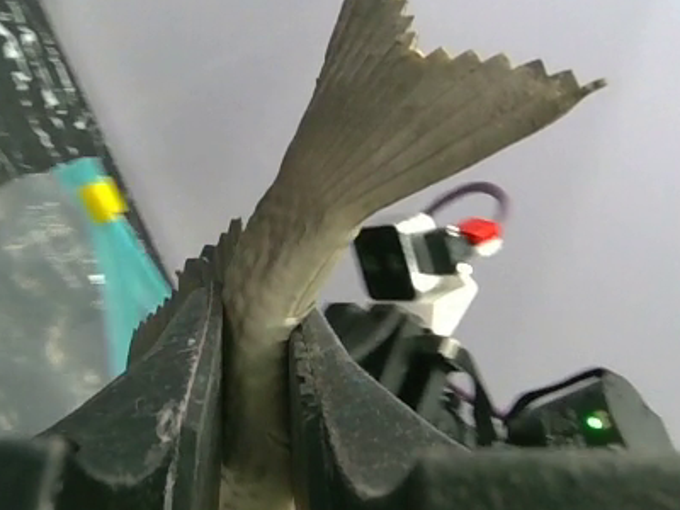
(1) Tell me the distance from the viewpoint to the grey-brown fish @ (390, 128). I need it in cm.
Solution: 11.8
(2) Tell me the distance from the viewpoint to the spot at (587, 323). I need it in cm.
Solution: 81.0
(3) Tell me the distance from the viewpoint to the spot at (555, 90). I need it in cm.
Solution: 11.3
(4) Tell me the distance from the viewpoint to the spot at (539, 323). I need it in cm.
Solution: 82.3
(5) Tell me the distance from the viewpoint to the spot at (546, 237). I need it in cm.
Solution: 80.2
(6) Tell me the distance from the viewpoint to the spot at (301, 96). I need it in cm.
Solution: 83.1
